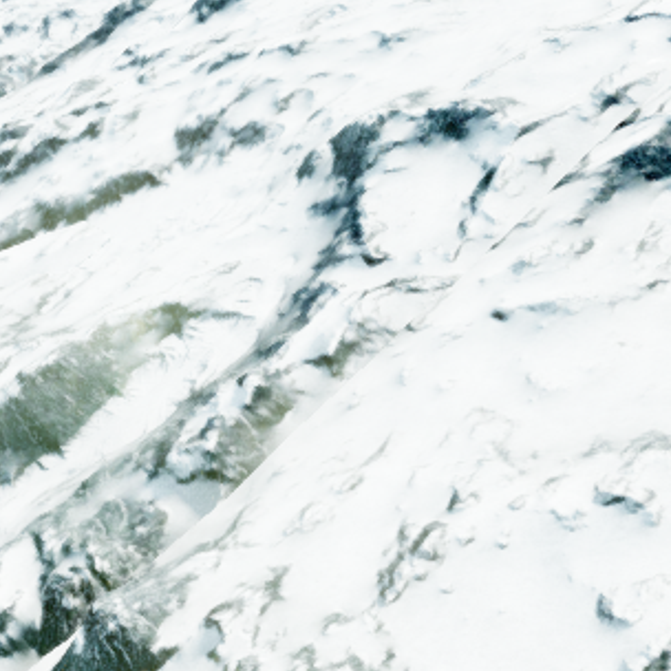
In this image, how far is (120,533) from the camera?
2355 millimetres

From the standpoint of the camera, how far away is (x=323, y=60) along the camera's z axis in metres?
4.83

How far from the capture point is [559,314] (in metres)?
2.54

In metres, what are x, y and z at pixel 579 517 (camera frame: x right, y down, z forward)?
(0.61, 0.48, 1.88)

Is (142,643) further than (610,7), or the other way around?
(610,7)

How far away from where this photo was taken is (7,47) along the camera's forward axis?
9198 millimetres

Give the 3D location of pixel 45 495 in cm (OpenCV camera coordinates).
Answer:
(-120, 67, 274)

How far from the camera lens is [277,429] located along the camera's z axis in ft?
8.60

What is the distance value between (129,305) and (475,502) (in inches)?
82.1

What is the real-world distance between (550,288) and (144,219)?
2.60 metres

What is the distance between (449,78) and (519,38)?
1.39 ft

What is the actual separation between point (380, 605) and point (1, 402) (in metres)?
2.06

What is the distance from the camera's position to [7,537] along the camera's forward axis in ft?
8.47

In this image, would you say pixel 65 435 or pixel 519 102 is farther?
pixel 519 102

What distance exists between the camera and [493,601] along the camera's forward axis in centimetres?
178

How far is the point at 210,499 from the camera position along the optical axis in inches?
97.3

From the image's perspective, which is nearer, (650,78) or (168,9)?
(650,78)

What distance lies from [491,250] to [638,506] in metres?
1.40

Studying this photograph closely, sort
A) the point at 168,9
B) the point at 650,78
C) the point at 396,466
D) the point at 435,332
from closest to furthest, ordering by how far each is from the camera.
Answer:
the point at 396,466
the point at 435,332
the point at 650,78
the point at 168,9

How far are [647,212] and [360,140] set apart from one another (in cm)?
136

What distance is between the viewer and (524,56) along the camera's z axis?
12.5ft

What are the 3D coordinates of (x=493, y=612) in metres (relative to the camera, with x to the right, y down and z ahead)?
(0.38, 0.69, 1.76)

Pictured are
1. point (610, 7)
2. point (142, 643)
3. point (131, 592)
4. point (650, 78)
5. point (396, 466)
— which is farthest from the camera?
point (610, 7)
